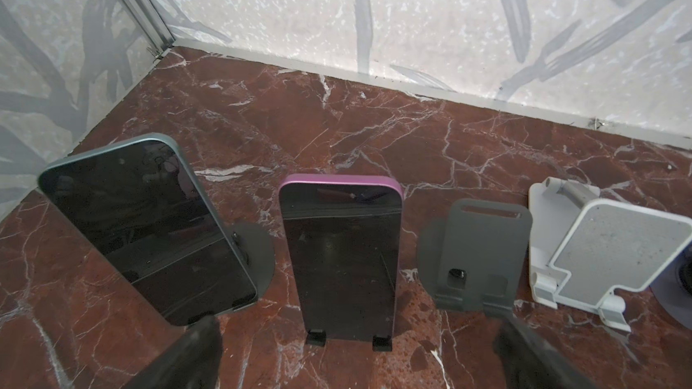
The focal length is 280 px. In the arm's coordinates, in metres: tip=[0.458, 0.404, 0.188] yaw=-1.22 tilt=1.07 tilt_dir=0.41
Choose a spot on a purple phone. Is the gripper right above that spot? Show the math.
Purple phone: at (342, 212)
Going straight down, the gripper lands at: (372, 356)
Offset right in the image ≈ -0.008 m
Offset up in the image ≈ 0.058 m
Image right, in the arm's axes = (cos(yaw), sin(yaw)) = (cos(-1.22), sin(-1.22)) = (0.344, -0.939)
Image up, in the arm's axes = (-sin(yaw), cos(yaw)) = (0.939, 0.344)
Move = offset right * image right + offset up * image up = -0.008 * (0.344, -0.939) + 0.058 * (0.939, 0.344) = (0.052, 0.027) m
New position = tip + move = (0.458, 0.404) + (0.052, 0.027) = (0.510, 0.431) m
Length of the move = sqrt(0.052^2 + 0.027^2) = 0.059 m
Lined up (within 0.02 m)? 0.059 >= 0.02, so no
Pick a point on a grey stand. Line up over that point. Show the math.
Grey stand: at (474, 245)
Going straight down, the gripper lands at: (372, 356)
Offset right in the image ≈ 0.081 m
Offset up in the image ≈ 0.062 m
Image right, in the arm's axes = (cos(yaw), sin(yaw)) = (cos(-1.22), sin(-1.22)) = (0.344, -0.939)
Image up, in the arm's axes = (-sin(yaw), cos(yaw)) = (0.939, 0.344)
Move = offset right * image right + offset up * image up = 0.081 * (0.344, -0.939) + 0.062 * (0.939, 0.344) = (0.086, -0.055) m
New position = tip + move = (0.458, 0.404) + (0.086, -0.055) = (0.544, 0.349) m
Length of the move = sqrt(0.086^2 + (-0.055)^2) = 0.102 m
Lined up already (within 0.02 m)? 0.102 >= 0.02, so no
